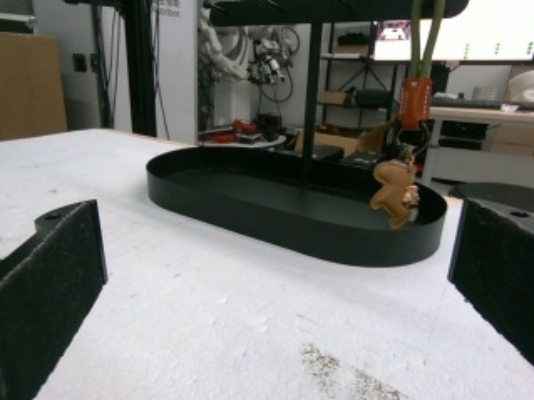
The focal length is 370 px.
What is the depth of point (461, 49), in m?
1.467
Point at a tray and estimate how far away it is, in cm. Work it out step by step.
Pixel: (260, 225)
Edges: (148, 175), (440, 234)
Apparent size = sqrt((440 - 148)^2 + (234 - 175)^2) = 298 px
Physical size ≈ 25.2 cm
Distance from the camera = focal length * physical size / apparent size = 370 * 25.2 / 298 = 31.3 cm
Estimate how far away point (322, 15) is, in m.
0.332
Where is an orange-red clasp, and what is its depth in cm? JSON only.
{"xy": [415, 102], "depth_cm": 25.6}
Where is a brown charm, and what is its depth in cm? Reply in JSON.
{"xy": [395, 193], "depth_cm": 27.0}
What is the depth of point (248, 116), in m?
3.513
